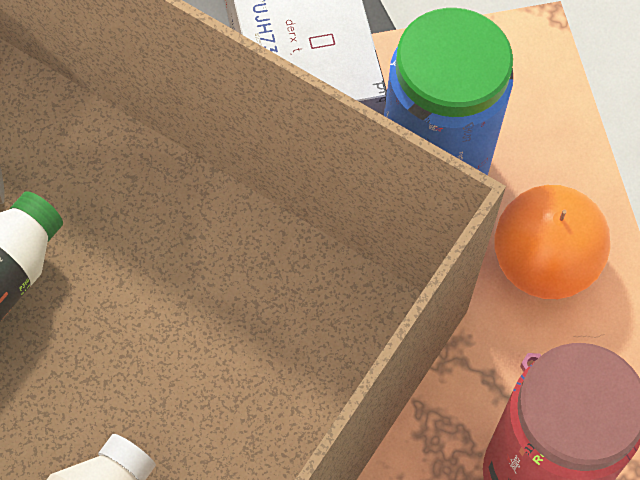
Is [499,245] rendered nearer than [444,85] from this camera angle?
No

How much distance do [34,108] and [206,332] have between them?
19.3 centimetres

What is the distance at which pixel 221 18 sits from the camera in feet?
3.133

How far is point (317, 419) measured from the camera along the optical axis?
83.4 centimetres

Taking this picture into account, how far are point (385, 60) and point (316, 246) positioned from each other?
0.145 metres

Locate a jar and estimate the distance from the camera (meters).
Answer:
(452, 83), 0.778 meters

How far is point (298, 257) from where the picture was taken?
87.7 cm

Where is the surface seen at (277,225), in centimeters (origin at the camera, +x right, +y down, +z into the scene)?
(-2.7, -0.9, 88.6)

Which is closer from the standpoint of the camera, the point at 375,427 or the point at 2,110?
the point at 375,427

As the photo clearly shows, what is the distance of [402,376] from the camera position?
75.4 centimetres

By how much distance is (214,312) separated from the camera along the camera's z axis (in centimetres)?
86.1

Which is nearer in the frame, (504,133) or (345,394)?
(345,394)

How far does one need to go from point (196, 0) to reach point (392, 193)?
0.837 feet

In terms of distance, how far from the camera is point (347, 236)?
868mm

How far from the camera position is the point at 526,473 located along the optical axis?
0.731 m

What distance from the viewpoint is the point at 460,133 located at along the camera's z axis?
795mm

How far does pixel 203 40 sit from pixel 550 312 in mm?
274

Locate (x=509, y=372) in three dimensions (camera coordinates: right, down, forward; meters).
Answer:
(0.114, 0.079, 0.852)
